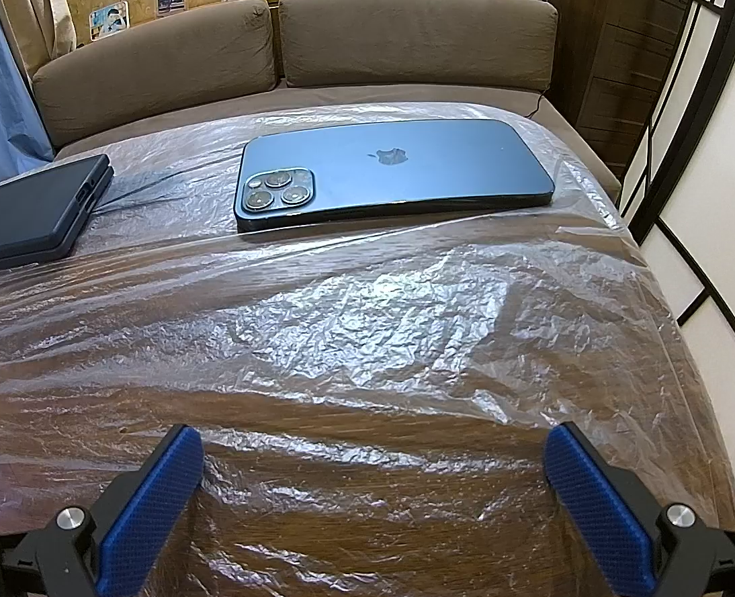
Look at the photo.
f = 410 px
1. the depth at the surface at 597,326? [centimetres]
13.3
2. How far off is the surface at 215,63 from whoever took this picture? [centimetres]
113.7
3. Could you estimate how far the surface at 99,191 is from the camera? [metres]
0.191
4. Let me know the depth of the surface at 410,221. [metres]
0.165
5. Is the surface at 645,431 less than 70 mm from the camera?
No.
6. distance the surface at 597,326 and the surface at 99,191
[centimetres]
24.9
